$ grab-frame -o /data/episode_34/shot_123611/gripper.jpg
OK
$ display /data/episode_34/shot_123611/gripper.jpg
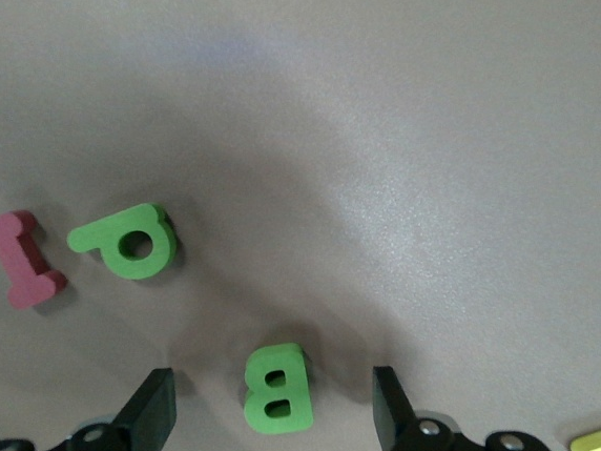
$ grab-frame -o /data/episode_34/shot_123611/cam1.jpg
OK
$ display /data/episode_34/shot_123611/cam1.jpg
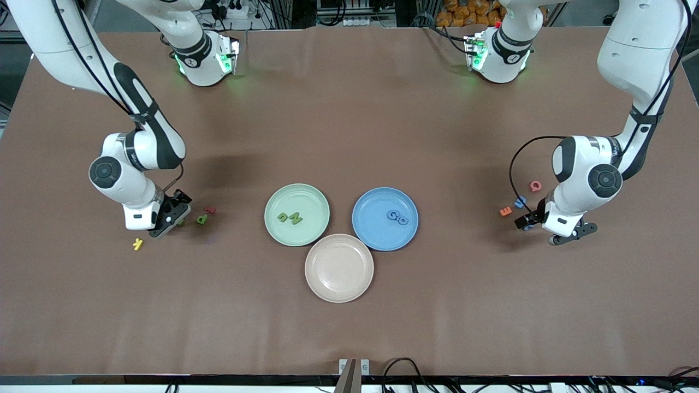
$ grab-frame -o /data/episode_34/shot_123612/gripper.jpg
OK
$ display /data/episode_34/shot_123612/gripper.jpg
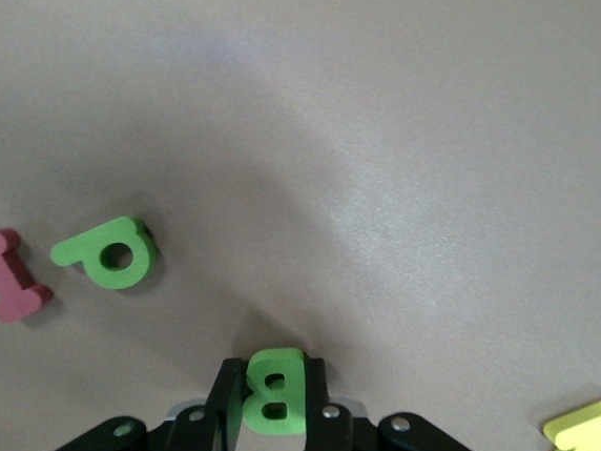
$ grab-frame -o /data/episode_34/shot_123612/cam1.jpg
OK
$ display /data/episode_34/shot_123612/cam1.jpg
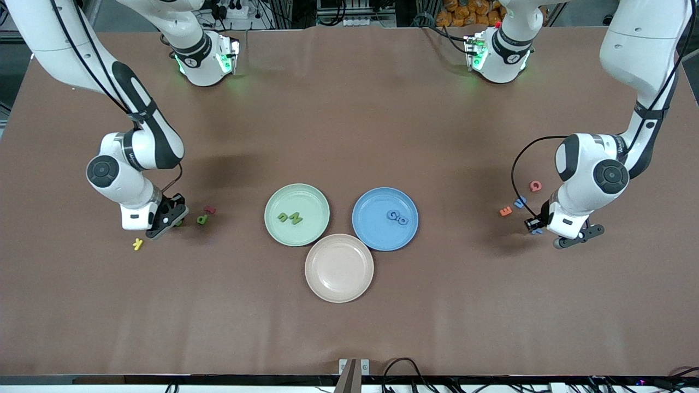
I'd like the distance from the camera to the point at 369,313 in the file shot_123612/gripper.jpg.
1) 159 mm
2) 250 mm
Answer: 1) 159 mm
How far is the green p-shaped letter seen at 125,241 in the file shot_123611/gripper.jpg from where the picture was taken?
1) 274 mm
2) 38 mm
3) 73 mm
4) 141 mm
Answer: 4) 141 mm
